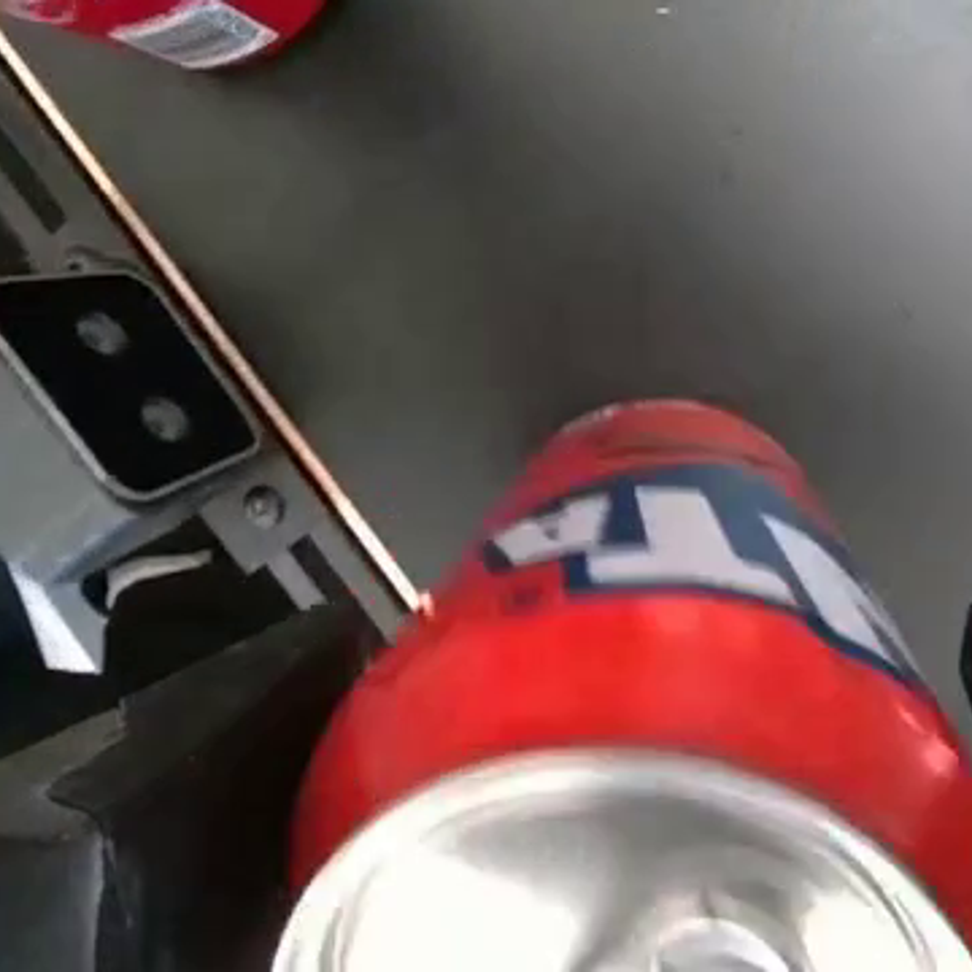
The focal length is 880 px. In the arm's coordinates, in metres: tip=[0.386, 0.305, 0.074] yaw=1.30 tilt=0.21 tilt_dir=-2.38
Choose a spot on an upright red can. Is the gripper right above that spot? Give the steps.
Upright red can: at (635, 730)
Spot straight below the gripper: (701, 493)
Error right in the image ≈ 0.002 m
Error up in the image ≈ 0.017 m (as if seen from straight overhead; perspective puts the point's pixel below the landing spot)
Image right, in the arm's axes = (cos(yaw), sin(yaw)) = (cos(1.30), sin(1.30)) = (0.267, 0.964)
Image up, in the arm's axes = (-sin(yaw), cos(yaw)) = (-0.964, 0.267)
Move = error right × image right + error up × image up = 0.002 × (0.267, 0.964) + 0.017 × (-0.964, 0.267) = (-0.016, 0.006) m
Target = tip + move = (0.386, 0.305) + (-0.016, 0.006) = (0.370, 0.311) m
Distance to move = √((-0.016)² + 0.006²) = 0.017 m
Lined up (within 0.02 m)? 0.017 < 0.02, so yes
